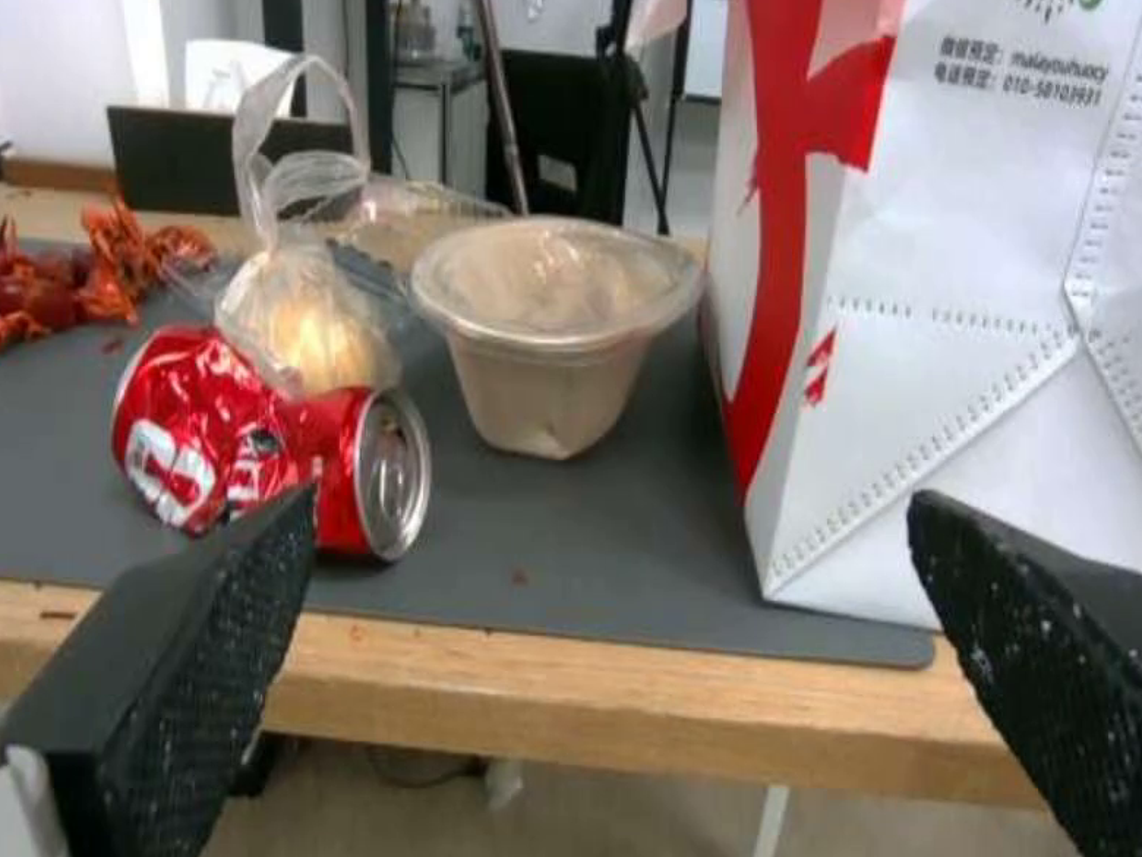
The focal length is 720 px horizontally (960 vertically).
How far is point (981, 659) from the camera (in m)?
0.103
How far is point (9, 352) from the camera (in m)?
0.447
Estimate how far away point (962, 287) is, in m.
0.234
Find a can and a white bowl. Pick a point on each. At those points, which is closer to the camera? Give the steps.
Can: pixel (211, 440), depth ~ 31.3 cm
White bowl: pixel (485, 279), depth ~ 43.2 cm
Compare the depths: 31.3 < 43.2
Answer: can
